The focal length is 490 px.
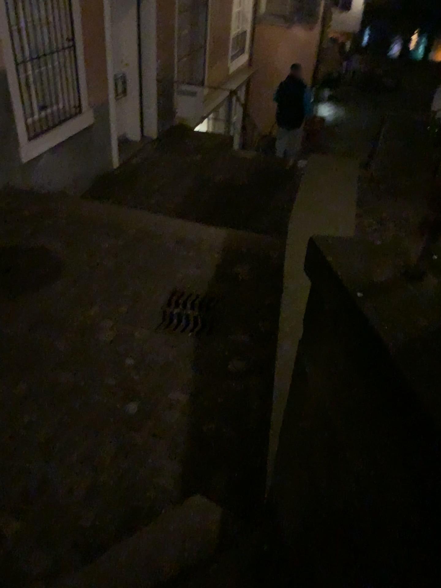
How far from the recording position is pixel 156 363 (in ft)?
9.39

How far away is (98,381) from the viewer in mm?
2697

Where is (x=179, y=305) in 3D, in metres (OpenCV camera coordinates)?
(-0.28, 0.12, 3.36)

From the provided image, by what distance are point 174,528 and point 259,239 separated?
2768 millimetres

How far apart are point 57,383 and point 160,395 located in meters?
0.57

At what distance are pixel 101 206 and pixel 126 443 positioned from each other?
8.65 ft

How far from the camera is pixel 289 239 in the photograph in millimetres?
3516

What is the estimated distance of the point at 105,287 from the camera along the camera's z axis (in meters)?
3.44

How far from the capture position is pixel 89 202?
14.9ft

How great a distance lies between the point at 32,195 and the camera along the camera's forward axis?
4.56 meters

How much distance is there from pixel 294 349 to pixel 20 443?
4.73 feet

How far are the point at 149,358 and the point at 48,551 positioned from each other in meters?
1.20

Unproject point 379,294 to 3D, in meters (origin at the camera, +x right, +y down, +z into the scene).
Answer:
(0.31, 0.01, 0.95)

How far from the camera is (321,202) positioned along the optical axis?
4.01 m

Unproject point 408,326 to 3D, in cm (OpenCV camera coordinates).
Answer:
(34, 7, 86)

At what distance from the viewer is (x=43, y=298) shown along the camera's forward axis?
327 centimetres

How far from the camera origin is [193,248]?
3.98 metres

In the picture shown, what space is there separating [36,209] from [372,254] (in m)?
3.87
